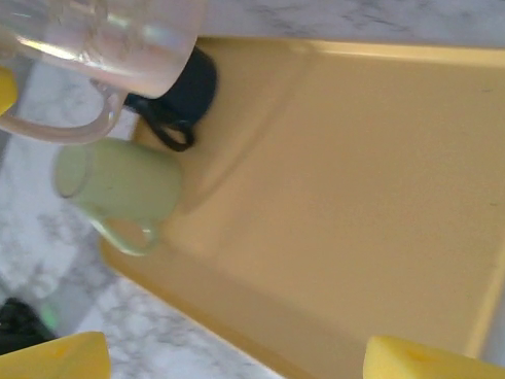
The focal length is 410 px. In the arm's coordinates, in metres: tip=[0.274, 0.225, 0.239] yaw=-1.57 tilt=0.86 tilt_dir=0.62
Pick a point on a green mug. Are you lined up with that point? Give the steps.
Green mug: at (122, 189)
Where the gripper would land, going straight down: (421, 314)
Offset right in the picture ~ -0.230 m
Offset up in the picture ~ 0.104 m
Picture right, in the arm's axes = (cos(yaw), sin(yaw)) = (cos(-1.57), sin(-1.57)) = (0.001, -1.000)
Picture up, in the arm's axes = (-sin(yaw), cos(yaw)) = (1.000, 0.001)
Move = offset right * picture right + offset up * picture up = -0.230 * (0.001, -1.000) + 0.104 * (1.000, 0.001) = (0.104, 0.230) m
Goal = tip + move = (0.274, 0.225) + (0.104, 0.230) = (0.378, 0.455) m
Distance to move = sqrt(0.104**2 + 0.230**2) = 0.252 m
Lined up (within 0.02 m)? 0.252 >= 0.02, so no
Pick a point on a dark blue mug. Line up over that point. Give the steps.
Dark blue mug: at (188, 86)
Where the gripper would land, going straight down: (421, 314)
Offset right in the picture ~ -0.178 m
Offset up in the picture ~ 0.203 m
Picture right, in the arm's axes = (cos(yaw), sin(yaw)) = (cos(-1.57), sin(-1.57)) = (0.001, -1.000)
Picture up, in the arm's axes = (-sin(yaw), cos(yaw)) = (1.000, 0.001)
Move = offset right * picture right + offset up * picture up = -0.178 * (0.001, -1.000) + 0.203 * (1.000, 0.001) = (0.203, 0.178) m
Goal = tip + move = (0.274, 0.225) + (0.203, 0.178) = (0.477, 0.403) m
Distance to move = sqrt(0.203**2 + 0.178**2) = 0.270 m
Lined up already (within 0.02 m)? 0.270 >= 0.02, so no
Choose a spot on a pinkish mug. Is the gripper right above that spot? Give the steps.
Pinkish mug: at (60, 8)
Where the gripper would land, going straight down: (421, 314)
Offset right in the picture ~ -0.101 m
Offset up in the picture ~ 0.139 m
Picture right, in the arm's axes = (cos(yaw), sin(yaw)) = (cos(-1.57), sin(-1.57)) = (0.001, -1.000)
Picture up, in the arm's axes = (-sin(yaw), cos(yaw)) = (1.000, 0.001)
Move = offset right * picture right + offset up * picture up = -0.101 * (0.001, -1.000) + 0.139 * (1.000, 0.001) = (0.139, 0.101) m
Goal = tip + move = (0.274, 0.225) + (0.139, 0.101) = (0.413, 0.326) m
Distance to move = sqrt(0.139**2 + 0.101**2) = 0.172 m
Lined up (within 0.02 m)? 0.172 >= 0.02, so no
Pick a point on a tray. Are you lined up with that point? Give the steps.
Tray: at (368, 183)
Where the gripper would land, going straight down: (421, 314)
Offset right in the picture ~ -0.029 m
Offset up in the picture ~ 0.095 m
Picture right, in the arm's axes = (cos(yaw), sin(yaw)) = (cos(-1.57), sin(-1.57)) = (0.001, -1.000)
Picture up, in the arm's axes = (-sin(yaw), cos(yaw)) = (1.000, 0.001)
Move = offset right * picture right + offset up * picture up = -0.029 * (0.001, -1.000) + 0.095 * (1.000, 0.001) = (0.095, 0.029) m
Goal = tip + move = (0.274, 0.225) + (0.095, 0.029) = (0.369, 0.254) m
Distance to move = sqrt(0.095**2 + 0.029**2) = 0.099 m
Lined up (within 0.02 m)? 0.099 >= 0.02, so no
